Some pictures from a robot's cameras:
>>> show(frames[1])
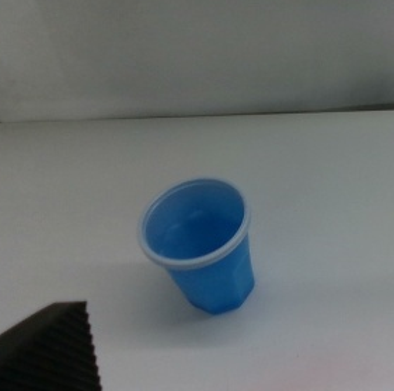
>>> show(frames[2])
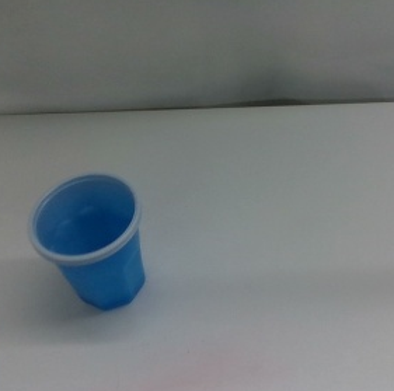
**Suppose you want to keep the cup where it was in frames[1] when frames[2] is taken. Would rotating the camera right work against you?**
Yes.

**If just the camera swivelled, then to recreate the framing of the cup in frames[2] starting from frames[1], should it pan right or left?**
Right.

